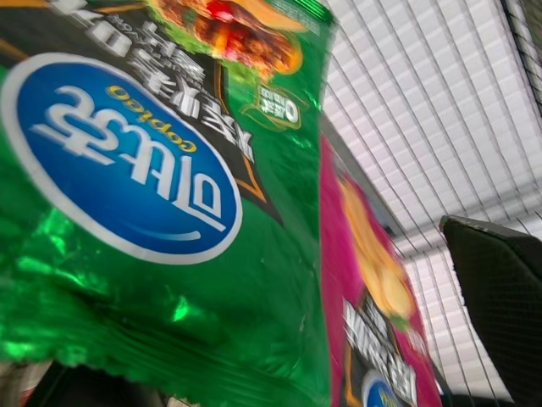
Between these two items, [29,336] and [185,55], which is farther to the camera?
[185,55]

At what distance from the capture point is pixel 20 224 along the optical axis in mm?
58

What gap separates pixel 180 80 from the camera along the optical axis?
95 mm

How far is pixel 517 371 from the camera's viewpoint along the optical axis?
6.8 cm

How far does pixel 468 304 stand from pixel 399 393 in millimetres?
85

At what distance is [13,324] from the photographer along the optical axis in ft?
0.117

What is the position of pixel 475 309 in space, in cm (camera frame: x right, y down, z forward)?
(5.1, 2.6, 8.0)

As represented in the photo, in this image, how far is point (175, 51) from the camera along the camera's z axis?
0.333ft

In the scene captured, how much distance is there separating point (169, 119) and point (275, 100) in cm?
5.2

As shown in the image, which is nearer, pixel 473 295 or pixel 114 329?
pixel 114 329

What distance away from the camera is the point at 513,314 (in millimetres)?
67

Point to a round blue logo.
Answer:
(128, 162)

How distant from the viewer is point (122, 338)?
1.83 inches

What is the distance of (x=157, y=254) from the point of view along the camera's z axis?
6.8 centimetres

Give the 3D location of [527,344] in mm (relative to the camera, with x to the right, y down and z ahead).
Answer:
(51, 28, 65)

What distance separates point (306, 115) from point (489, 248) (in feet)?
0.257

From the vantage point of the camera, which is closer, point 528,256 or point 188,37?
point 528,256
